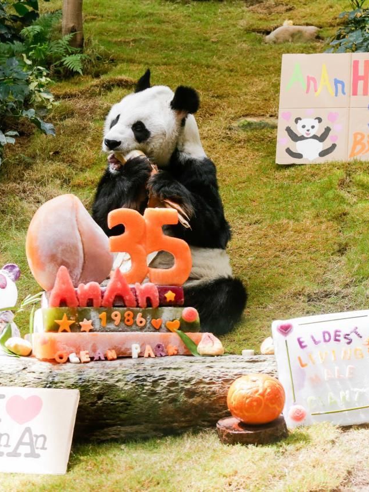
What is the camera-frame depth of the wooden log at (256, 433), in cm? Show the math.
Edge pixels: (216, 430), (287, 430)
True span across the view ≈ 29.5 cm
Span in the image = 287 - 216 = 71 px
Focal length ≈ 770 px
Depth = focal length * true span / span in the image = 770 * 29.5 / 71 = 319.9 cm
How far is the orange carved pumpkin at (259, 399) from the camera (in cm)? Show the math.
Edge pixels: (226, 399), (285, 399)
True span across the view ≈ 24.0 cm
Span in the image = 285 - 226 = 59 px
Depth = focal length * true span / span in the image = 770 * 24.0 / 59 = 313.2 cm
